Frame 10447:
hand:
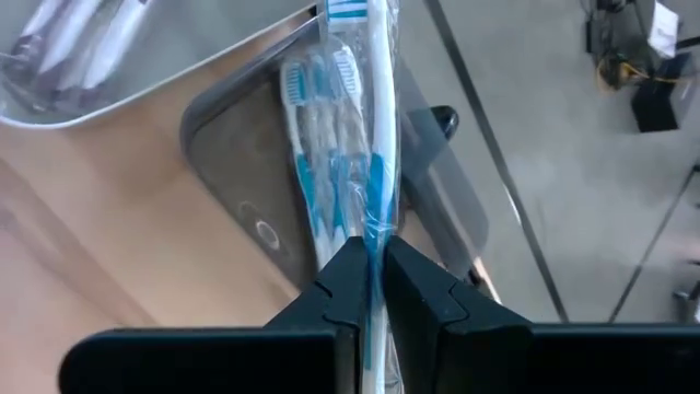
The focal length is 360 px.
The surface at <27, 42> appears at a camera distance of 17.9 centimetres.
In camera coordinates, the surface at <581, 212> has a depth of 215.1 centimetres.
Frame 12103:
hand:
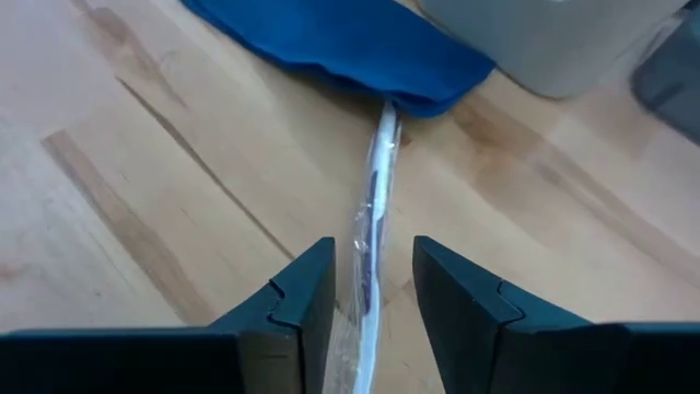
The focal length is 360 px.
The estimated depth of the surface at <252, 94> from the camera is 18.1 centimetres.
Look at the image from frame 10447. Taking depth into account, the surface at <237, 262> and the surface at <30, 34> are 17.1 centimetres apart.
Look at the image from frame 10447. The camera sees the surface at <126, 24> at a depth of 17.4 centimetres.
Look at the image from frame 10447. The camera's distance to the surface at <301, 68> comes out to 24.8 centimetres.
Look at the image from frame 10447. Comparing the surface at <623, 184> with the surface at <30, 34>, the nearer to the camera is the surface at <30, 34>.
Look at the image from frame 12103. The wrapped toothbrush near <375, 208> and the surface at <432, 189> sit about 3.6 centimetres from each other.
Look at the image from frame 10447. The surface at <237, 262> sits 25.3 centimetres from the camera.
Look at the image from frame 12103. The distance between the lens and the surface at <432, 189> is 17.0 centimetres.
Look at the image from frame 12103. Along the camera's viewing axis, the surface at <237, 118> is 17.3 centimetres out.
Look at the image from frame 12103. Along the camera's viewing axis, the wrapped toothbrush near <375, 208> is 15.1 centimetres out.
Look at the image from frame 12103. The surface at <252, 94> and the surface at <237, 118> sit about 1.7 centimetres from each other.
